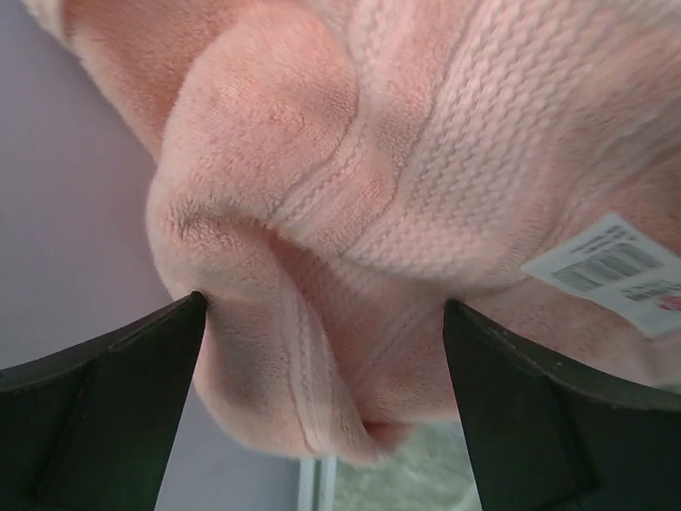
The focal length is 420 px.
The off-center distance of the towel @ (x=369, y=160) from the gripper centerline is 1.5 centimetres right.
Only counting the approach direction, the towel @ (x=369, y=160) is forward of the fingertip plane by 1.8 centimetres.
